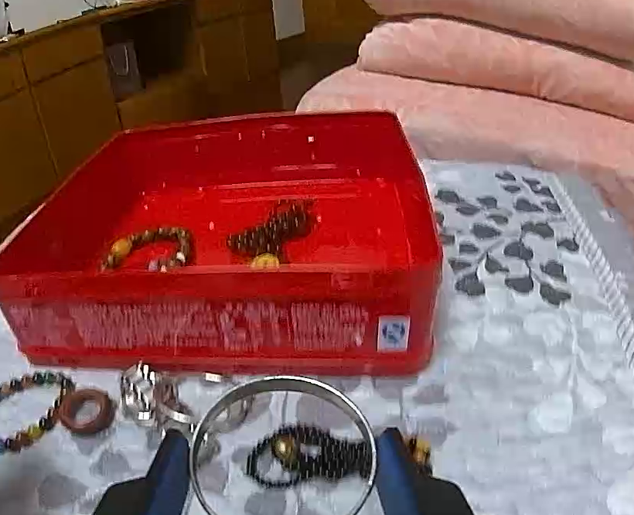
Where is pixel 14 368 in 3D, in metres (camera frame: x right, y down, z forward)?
(-0.192, 0.065, 0.252)

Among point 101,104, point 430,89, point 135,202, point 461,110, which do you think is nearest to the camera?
point 135,202

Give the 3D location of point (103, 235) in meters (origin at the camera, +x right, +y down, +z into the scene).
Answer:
(-0.175, -0.022, 0.365)

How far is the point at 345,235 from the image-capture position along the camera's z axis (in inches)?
13.85

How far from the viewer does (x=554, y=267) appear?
1.018 ft

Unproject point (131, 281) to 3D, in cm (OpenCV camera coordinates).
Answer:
(-8.7, 1.0, 21.1)

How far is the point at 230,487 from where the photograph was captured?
0.619ft

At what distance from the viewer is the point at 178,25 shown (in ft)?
6.886

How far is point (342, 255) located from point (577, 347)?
0.551 feet

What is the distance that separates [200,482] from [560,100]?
940 mm

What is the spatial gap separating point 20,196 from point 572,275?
1711mm

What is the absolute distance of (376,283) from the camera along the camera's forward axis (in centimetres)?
20.7

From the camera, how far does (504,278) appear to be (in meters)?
0.301

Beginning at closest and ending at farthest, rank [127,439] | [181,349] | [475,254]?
[127,439] < [181,349] < [475,254]

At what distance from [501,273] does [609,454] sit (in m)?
0.147

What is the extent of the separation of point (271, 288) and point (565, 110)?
836 mm

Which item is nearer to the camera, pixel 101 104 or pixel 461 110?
pixel 461 110

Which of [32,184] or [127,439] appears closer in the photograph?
[127,439]

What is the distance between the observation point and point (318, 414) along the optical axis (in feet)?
0.727

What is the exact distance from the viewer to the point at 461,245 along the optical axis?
1.101 ft

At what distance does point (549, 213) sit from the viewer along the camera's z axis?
14.71 inches

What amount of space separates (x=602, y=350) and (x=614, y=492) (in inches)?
3.77

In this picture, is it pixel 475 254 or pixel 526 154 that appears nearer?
pixel 475 254
